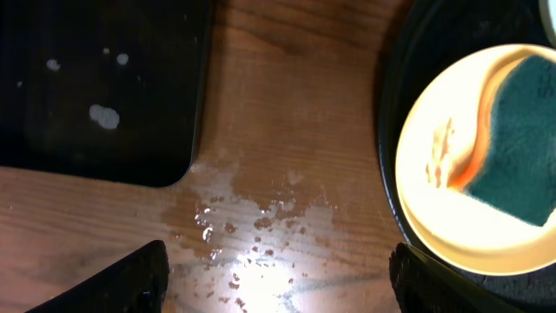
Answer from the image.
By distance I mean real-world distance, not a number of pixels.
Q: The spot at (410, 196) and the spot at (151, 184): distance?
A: about 22.3 centimeters
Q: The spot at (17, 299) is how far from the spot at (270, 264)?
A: about 23.3 centimeters
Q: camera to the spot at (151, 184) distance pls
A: about 24.4 centimeters
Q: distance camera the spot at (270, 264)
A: about 25.5 centimeters
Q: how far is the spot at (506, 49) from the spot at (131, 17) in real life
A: about 29.8 centimeters
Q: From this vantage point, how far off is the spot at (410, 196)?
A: about 24.0 centimeters
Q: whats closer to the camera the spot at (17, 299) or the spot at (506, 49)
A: the spot at (506, 49)
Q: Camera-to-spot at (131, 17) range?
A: about 23.0 centimeters
